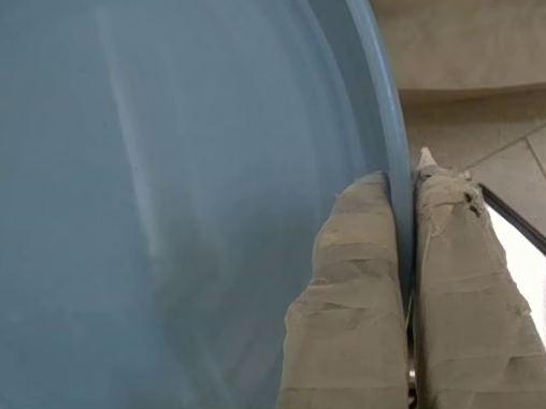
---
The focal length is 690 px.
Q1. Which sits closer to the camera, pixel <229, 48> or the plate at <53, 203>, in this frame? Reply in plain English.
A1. Pixel <229, 48> is closer to the camera.

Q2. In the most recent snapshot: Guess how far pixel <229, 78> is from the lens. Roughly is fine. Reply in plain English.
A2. About 0.16 metres.

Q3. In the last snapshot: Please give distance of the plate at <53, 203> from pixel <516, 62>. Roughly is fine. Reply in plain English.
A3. They're about 0.61 metres apart.

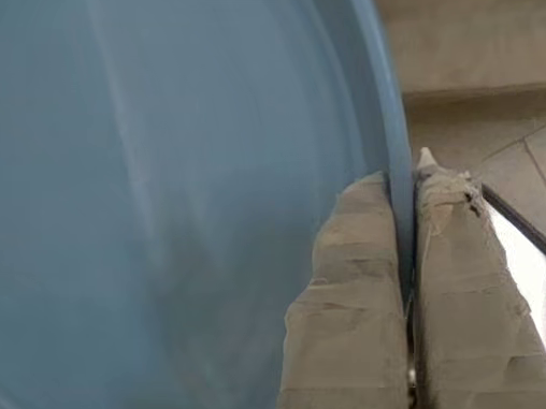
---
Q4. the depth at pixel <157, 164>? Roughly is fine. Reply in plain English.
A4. Somewhere near 0.18 metres.

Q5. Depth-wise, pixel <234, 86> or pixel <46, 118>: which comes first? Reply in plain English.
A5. pixel <234, 86>

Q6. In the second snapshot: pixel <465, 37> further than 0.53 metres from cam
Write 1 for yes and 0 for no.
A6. 1

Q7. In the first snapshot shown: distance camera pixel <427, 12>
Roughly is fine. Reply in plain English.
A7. 0.64 metres.

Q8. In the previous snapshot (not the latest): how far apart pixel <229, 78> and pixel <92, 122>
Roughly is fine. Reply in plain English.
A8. 0.04 metres

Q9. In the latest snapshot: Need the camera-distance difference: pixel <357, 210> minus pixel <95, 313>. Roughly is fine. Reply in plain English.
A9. -0.08 metres, approximately.

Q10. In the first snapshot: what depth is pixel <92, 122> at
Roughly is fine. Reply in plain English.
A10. 0.18 metres, roughly.

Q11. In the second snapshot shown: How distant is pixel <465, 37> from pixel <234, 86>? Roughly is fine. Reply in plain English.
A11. It's about 0.56 metres.

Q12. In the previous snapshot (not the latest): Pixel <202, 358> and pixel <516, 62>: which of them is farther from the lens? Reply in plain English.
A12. Pixel <516, 62>, by depth.

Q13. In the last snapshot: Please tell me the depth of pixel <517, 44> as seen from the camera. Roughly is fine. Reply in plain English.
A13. That's 0.66 metres.

